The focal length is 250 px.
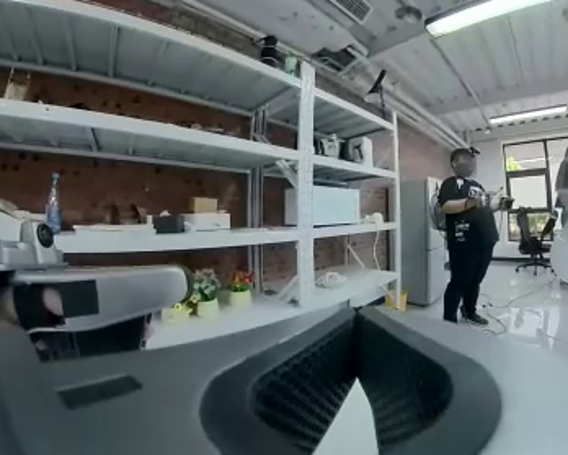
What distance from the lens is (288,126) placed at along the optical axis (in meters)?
1.950

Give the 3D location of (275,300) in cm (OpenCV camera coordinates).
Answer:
(-6.2, 44.0, 153.7)

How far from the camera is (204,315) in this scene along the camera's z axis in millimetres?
1295

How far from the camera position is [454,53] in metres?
1.850

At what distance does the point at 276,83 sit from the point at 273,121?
594mm

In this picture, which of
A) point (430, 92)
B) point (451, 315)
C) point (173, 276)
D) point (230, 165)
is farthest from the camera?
point (430, 92)

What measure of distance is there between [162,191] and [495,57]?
3.498 m

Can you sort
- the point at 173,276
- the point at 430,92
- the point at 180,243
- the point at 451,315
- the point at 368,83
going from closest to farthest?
the point at 173,276
the point at 180,243
the point at 451,315
the point at 368,83
the point at 430,92

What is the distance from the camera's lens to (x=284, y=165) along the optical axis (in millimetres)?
1510

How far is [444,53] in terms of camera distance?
1861 millimetres

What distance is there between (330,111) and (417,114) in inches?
79.06

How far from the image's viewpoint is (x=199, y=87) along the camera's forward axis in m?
1.392

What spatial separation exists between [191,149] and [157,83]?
0.616 metres

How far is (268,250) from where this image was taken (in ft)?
6.541

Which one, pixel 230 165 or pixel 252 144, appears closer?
pixel 252 144

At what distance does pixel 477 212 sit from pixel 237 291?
6.003 feet

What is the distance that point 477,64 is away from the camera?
191.5 cm

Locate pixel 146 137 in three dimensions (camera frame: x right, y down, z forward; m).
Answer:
(-0.574, -0.336, 0.963)

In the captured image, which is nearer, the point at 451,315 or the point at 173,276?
the point at 173,276

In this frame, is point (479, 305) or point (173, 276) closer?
point (173, 276)

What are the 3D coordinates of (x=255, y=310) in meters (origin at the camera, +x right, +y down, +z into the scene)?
(-0.163, 0.452, 1.397)

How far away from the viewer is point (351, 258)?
2513 millimetres

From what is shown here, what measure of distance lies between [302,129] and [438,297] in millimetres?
2605
